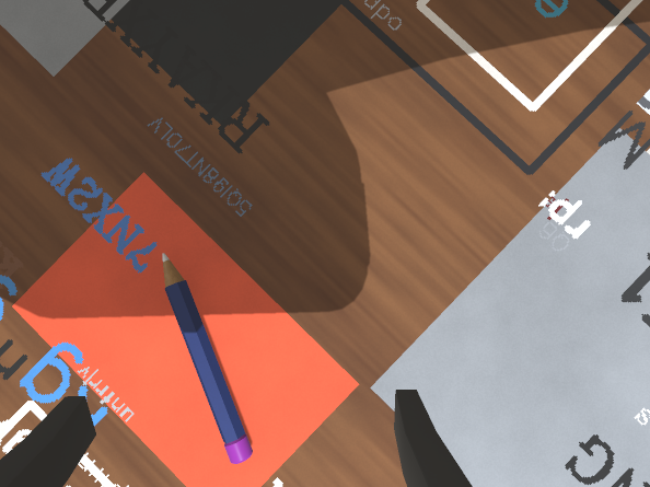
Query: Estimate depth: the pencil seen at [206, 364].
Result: ~0.185 metres
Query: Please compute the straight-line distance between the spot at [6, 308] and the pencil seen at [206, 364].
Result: ~0.099 metres
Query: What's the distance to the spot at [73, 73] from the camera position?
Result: ~0.204 metres
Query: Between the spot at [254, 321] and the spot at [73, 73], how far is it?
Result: ~0.144 metres
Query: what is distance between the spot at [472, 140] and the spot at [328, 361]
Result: ~0.119 metres
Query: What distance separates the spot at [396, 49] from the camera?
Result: ~0.203 metres
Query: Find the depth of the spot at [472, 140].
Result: ~0.200 metres
